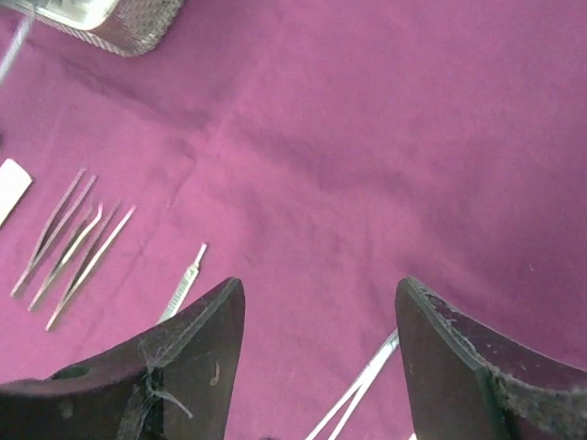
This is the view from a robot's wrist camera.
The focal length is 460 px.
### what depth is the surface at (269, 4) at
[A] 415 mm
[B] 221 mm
A

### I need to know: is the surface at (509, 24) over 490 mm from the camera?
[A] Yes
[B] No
B

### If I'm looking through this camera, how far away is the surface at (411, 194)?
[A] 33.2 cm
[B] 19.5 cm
A

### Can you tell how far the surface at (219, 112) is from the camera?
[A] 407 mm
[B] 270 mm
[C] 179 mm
A

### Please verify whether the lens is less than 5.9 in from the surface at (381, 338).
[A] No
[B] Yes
A

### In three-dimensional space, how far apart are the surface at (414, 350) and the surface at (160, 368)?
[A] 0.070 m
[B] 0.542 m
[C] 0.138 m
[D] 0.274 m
A

